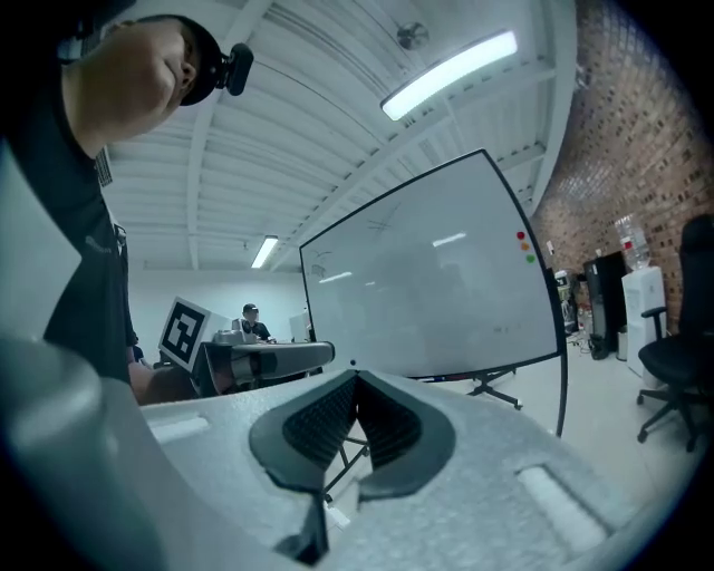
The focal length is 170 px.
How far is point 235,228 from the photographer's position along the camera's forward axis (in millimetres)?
2301

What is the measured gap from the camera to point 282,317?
3721 mm

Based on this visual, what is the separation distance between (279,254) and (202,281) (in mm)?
1742

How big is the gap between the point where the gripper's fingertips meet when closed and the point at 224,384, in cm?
14.5

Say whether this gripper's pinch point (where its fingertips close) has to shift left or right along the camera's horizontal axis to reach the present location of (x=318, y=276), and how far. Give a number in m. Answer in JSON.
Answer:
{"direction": "left", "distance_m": 0.233}

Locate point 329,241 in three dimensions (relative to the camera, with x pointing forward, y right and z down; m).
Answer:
(0.976, -0.166, -0.268)

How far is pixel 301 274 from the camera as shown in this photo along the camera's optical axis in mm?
4371

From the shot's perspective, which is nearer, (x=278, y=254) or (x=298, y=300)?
(x=278, y=254)

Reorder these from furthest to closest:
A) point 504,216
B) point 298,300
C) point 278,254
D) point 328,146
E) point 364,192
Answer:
point 298,300
point 278,254
point 364,192
point 328,146
point 504,216

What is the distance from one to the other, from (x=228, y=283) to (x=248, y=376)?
13.127ft

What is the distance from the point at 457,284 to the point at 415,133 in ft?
5.767

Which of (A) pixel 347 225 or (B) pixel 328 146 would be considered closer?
(A) pixel 347 225

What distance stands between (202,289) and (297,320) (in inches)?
83.09

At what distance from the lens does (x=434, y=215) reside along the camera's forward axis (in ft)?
2.148

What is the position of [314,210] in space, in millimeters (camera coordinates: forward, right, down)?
(2485, -686, -1204)

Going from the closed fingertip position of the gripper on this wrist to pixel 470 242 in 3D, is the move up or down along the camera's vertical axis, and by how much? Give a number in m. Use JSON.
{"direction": "up", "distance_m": 0.225}

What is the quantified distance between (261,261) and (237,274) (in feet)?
3.599

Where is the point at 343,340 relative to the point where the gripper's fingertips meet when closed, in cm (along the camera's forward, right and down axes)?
(79.3, -7.3, 24.5)

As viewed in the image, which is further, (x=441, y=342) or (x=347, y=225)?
(x=347, y=225)

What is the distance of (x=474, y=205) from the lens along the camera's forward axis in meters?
0.563

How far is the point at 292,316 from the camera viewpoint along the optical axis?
389.2cm

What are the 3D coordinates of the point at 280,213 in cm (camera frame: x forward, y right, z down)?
(233.3, -117.7, -111.6)

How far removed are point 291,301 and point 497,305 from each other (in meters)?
4.085

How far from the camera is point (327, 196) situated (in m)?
2.260

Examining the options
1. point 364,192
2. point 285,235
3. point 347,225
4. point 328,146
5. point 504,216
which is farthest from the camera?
point 285,235

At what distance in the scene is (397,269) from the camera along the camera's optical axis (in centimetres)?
74.3

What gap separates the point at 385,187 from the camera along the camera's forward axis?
2321mm
